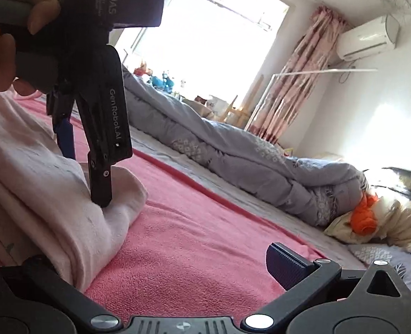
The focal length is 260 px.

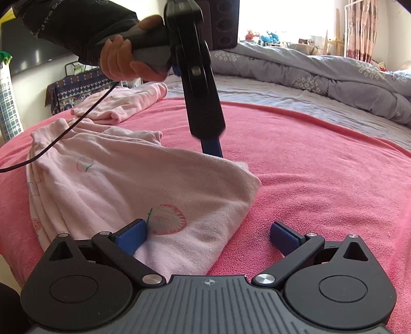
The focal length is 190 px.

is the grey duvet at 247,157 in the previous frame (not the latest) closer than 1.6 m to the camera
yep

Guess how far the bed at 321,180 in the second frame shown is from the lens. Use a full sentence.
The range from the camera to the bed at 321,180 in the second frame shown is 0.21 m.

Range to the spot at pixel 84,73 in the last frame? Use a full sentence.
The depth of the spot at pixel 84,73 in the last frame is 1.18 m.

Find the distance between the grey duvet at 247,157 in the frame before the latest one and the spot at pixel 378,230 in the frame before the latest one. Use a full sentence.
Going straight from the grey duvet at 247,157 in the frame before the latest one to the spot at pixel 378,230 in the frame before the latest one covers 0.69 m.

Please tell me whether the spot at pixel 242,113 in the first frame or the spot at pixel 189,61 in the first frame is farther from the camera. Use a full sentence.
Depth comparison of the spot at pixel 242,113 in the first frame and the spot at pixel 189,61 in the first frame: the farther is the spot at pixel 189,61 in the first frame.

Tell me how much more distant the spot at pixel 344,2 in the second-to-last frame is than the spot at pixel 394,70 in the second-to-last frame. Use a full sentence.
Along the optical axis, the spot at pixel 344,2 in the second-to-last frame is offset behind the spot at pixel 394,70 in the second-to-last frame by 0.41 m.

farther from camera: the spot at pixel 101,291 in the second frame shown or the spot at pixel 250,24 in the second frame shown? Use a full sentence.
Of the spot at pixel 101,291 in the second frame shown and the spot at pixel 250,24 in the second frame shown, the more remote from the camera is the spot at pixel 250,24 in the second frame shown.

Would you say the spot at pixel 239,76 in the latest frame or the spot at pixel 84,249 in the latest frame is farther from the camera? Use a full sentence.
For the spot at pixel 239,76 in the latest frame versus the spot at pixel 84,249 in the latest frame, the deeper object is the spot at pixel 239,76 in the latest frame.

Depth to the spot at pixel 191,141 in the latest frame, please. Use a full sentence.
The camera sees the spot at pixel 191,141 in the latest frame at a depth of 0.29 m.

